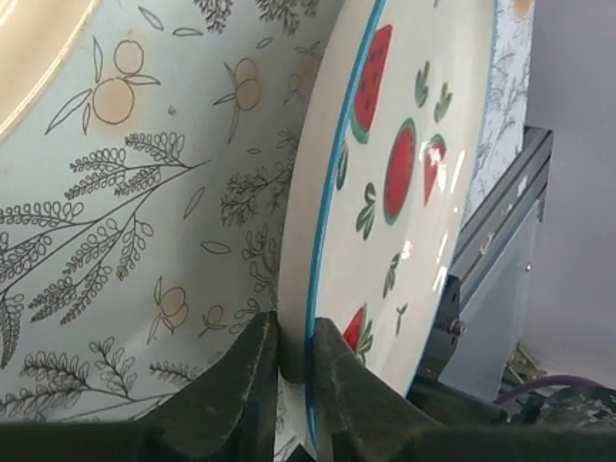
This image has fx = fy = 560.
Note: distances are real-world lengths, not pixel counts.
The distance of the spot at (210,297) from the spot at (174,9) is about 8 centimetres.
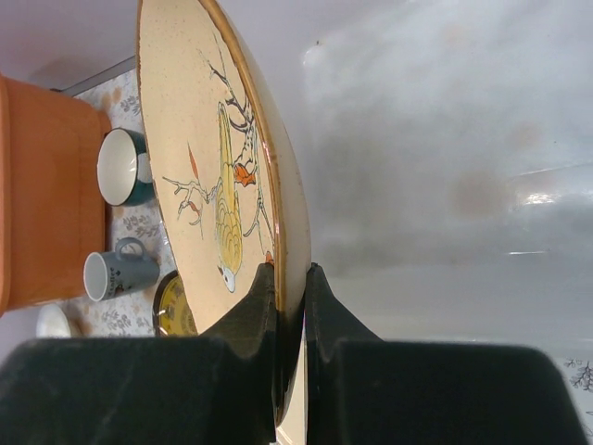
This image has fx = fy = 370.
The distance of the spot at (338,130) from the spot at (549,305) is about 24 centimetres.
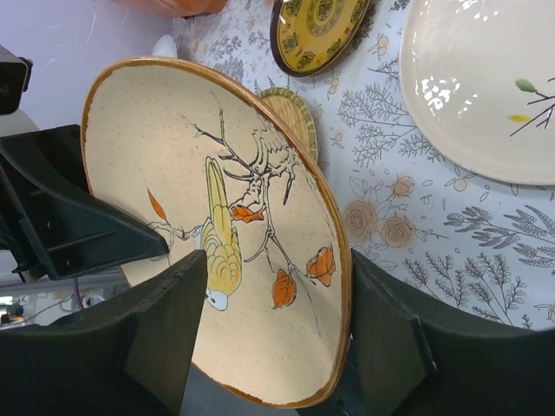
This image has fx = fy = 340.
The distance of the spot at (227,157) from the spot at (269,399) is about 14 centimetres.
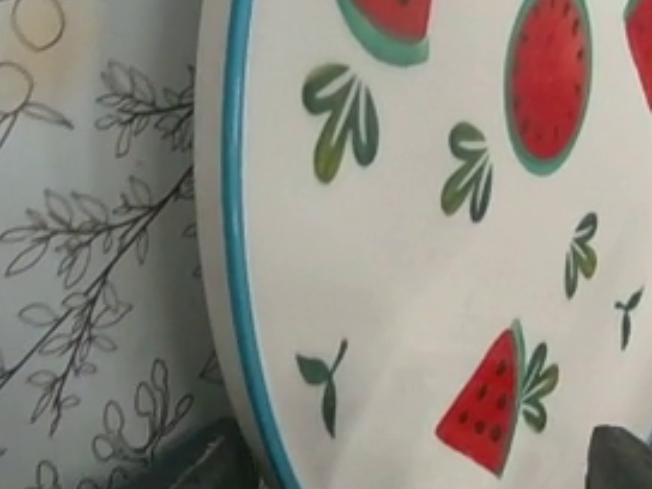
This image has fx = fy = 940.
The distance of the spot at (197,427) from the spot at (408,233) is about 5 centimetres.
